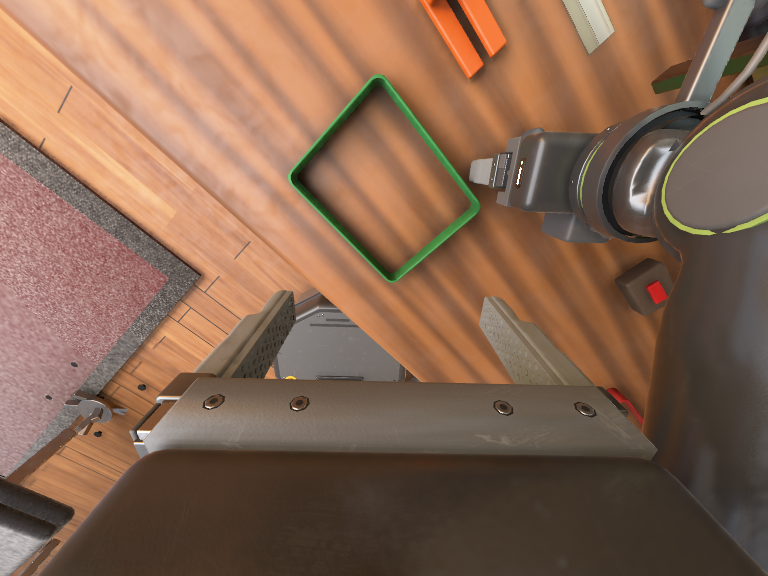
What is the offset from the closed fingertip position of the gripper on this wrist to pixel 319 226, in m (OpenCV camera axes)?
(-0.077, -0.083, 0.152)

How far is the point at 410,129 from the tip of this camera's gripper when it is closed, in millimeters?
207

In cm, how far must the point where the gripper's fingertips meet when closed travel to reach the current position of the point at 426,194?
18.5

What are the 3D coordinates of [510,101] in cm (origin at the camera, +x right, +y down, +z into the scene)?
(12.4, -18.2, 26.7)

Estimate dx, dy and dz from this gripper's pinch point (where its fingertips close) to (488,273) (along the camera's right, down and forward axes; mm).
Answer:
(127, -30, 177)

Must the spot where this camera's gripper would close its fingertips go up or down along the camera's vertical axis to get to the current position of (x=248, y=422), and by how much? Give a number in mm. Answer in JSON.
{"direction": "down", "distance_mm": 18}

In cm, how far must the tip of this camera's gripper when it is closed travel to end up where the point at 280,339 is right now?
6.2

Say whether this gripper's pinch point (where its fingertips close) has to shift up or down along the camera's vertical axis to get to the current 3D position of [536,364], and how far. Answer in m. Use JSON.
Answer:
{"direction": "down", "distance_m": 0.018}

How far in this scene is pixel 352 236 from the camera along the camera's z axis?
317 mm

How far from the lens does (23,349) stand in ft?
4.198

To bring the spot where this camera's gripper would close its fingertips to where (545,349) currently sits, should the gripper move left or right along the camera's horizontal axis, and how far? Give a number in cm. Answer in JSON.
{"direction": "right", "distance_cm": 6.3}

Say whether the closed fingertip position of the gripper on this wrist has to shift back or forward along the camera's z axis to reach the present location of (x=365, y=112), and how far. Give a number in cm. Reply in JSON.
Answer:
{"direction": "forward", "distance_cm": 10.7}

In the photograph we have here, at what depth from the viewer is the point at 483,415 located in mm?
66

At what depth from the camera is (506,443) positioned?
0.059 metres

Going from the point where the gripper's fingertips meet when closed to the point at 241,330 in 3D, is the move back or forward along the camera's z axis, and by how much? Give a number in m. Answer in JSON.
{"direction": "back", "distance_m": 0.046}

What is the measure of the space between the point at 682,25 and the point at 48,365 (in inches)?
88.62

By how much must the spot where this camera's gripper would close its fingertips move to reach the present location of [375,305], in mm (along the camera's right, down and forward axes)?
(-14, 11, 194)

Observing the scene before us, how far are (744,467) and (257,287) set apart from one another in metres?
1.278

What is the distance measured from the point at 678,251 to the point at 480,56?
0.249m

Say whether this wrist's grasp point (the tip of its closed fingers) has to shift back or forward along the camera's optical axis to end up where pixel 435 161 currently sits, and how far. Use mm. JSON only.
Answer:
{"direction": "forward", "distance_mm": 125}
